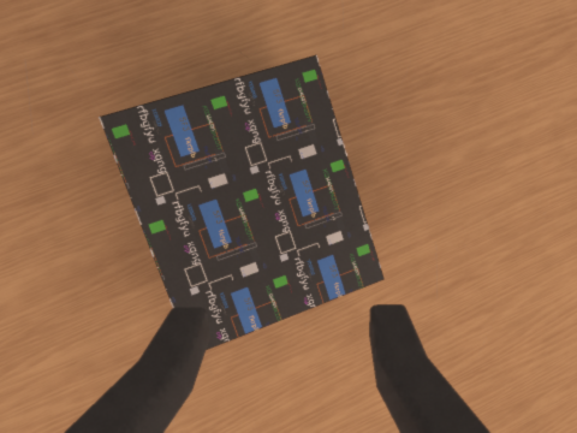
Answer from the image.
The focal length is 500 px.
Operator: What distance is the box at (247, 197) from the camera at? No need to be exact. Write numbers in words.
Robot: three hundred thirteen millimetres
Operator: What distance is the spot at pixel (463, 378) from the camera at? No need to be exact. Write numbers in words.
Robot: four hundred sixty-six millimetres
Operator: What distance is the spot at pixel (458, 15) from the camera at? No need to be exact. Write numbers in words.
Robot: four hundred twenty-nine millimetres
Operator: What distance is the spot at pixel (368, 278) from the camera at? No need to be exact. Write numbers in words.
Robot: three hundred thirty-three millimetres
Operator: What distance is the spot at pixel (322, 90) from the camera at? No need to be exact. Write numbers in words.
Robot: three hundred fourteen millimetres
